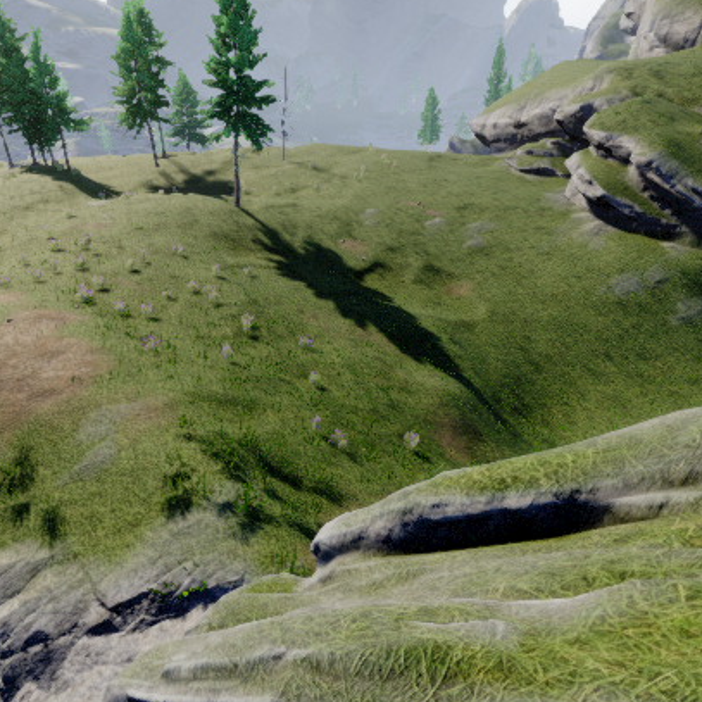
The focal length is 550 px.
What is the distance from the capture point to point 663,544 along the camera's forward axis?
3676 millimetres

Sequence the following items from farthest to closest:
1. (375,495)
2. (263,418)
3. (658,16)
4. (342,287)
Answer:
(658,16)
(342,287)
(263,418)
(375,495)

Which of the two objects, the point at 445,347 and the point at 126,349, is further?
the point at 445,347

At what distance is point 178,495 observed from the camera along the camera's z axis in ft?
41.6

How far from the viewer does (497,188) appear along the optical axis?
4402 cm

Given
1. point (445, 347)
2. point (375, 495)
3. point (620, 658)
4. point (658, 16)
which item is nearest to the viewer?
point (620, 658)

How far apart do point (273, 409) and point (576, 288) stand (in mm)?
22319

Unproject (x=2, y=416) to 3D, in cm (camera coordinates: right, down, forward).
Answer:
(-1044, 196, 1553)

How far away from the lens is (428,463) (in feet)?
65.4

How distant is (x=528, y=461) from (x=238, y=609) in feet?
11.9

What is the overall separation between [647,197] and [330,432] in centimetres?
2864

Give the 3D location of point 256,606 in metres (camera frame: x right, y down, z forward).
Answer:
(-1.06, 2.79, 5.98)

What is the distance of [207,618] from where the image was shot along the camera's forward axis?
630cm

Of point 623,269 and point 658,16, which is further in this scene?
point 658,16

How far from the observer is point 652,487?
164 inches

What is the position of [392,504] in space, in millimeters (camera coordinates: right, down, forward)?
(378, 1499, 5478)

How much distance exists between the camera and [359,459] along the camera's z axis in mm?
18019

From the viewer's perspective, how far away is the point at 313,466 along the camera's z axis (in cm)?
1552

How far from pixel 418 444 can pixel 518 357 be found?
11391 millimetres

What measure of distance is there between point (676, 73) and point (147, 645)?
170 feet

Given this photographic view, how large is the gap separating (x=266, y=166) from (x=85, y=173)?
1701 centimetres

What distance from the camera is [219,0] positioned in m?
31.2

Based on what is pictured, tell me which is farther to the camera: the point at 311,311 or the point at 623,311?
the point at 623,311
